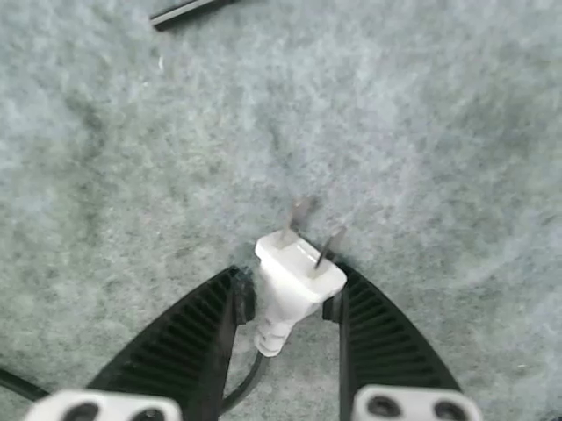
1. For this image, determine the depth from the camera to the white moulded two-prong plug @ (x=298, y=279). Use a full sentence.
The depth of the white moulded two-prong plug @ (x=298, y=279) is 10.5 cm.
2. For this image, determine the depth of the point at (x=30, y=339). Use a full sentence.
The depth of the point at (x=30, y=339) is 13.4 cm.
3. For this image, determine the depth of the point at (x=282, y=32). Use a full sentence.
The depth of the point at (x=282, y=32) is 9.2 cm.
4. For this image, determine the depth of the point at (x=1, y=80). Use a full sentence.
The depth of the point at (x=1, y=80) is 9.7 cm.
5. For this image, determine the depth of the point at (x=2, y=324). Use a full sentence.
The depth of the point at (x=2, y=324) is 13.1 cm.
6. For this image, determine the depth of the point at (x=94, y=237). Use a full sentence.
The depth of the point at (x=94, y=237) is 11.6 cm.
